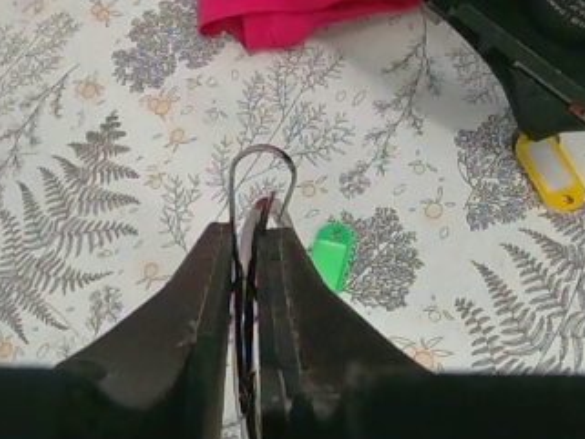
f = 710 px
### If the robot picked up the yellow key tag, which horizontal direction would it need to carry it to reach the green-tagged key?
left

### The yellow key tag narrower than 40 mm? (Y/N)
Y

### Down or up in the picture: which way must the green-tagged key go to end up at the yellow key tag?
up

